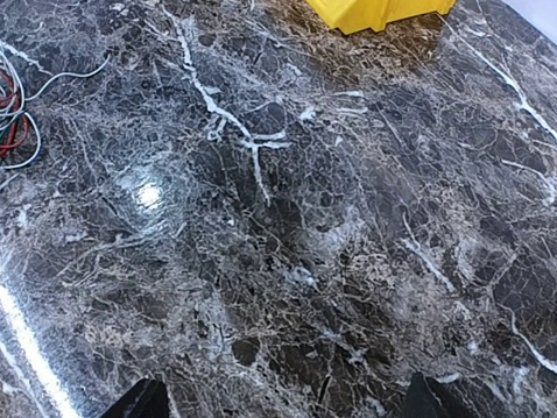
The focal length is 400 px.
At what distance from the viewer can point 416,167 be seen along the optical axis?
10.74 inches

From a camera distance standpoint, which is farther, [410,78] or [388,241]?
[410,78]

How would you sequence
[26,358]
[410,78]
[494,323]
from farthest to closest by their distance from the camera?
[410,78] > [494,323] > [26,358]

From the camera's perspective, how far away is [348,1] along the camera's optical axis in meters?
0.278

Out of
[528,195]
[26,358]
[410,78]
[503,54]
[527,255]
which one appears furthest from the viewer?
[503,54]

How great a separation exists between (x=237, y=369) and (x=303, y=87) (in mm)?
206

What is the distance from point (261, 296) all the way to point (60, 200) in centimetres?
15.1

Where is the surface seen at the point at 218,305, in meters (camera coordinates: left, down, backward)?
(0.035, 0.056, -0.225)

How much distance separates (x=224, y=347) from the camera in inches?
8.45

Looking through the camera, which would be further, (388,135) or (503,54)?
(503,54)

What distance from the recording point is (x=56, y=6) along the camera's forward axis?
0.335 metres

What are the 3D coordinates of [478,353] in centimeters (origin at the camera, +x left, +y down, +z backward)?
(-12.5, 9.1, -21.8)

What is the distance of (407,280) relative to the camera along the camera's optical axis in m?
0.238

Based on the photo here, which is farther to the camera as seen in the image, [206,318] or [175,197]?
[175,197]

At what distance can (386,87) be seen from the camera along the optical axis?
0.303 m

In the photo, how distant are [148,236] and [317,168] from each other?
4.70 inches

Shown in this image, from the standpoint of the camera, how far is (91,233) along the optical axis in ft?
0.778

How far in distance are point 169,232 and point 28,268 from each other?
10.0 cm

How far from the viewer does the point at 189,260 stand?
23.5 centimetres

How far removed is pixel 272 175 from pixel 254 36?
0.453 feet

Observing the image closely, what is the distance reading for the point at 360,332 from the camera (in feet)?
0.730

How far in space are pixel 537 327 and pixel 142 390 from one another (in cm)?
25.5

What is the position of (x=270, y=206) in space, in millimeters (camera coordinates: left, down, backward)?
(5, -1, -253)
